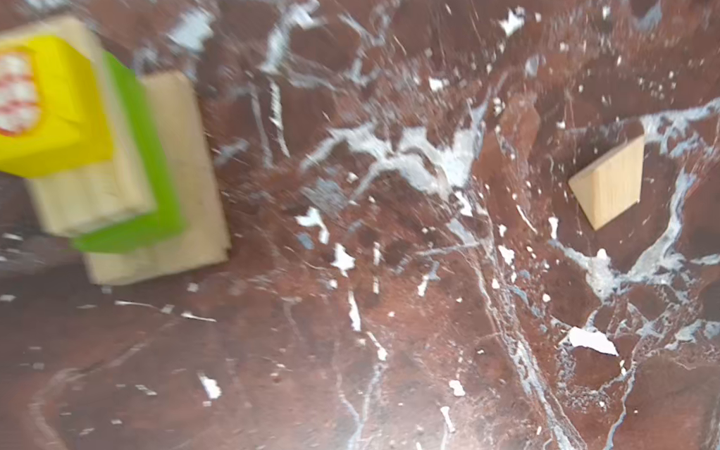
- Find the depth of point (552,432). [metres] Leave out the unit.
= 0.227
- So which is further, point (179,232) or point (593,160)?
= point (593,160)
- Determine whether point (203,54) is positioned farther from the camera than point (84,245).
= Yes
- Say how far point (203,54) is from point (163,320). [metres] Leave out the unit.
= 0.120
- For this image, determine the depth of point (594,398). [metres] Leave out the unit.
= 0.229
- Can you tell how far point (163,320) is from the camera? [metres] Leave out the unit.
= 0.229
